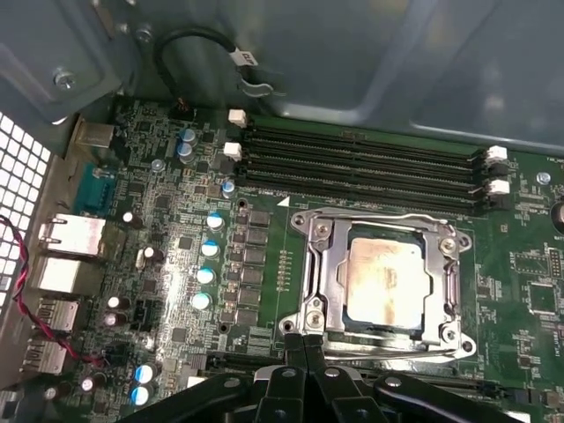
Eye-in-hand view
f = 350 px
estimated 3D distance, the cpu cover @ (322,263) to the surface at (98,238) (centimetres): 10.7
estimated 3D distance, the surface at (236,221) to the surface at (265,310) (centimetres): 4.9
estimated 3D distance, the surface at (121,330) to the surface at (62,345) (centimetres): 3.3
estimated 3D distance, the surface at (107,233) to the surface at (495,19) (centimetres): 18.4
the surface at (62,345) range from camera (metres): 0.138
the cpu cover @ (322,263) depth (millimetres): 182
